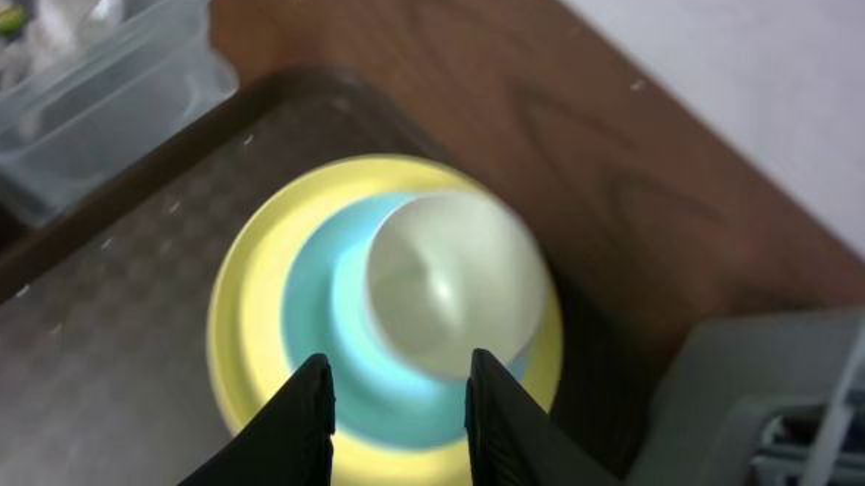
How far is the yellow plate seen at 250,367 from where the picture was taken?
(A) 13 cm (B) 46 cm (C) 24 cm (D) 89 cm
(C)
In a straight line, how far is the light blue bowl seen at 400,405 from the fingertips?
(A) 7 cm (B) 15 cm (C) 10 cm (D) 21 cm
(B)
Is the yellow plate seen at 250,367 right of the gripper or left of it?
(A) left (B) right
(A)
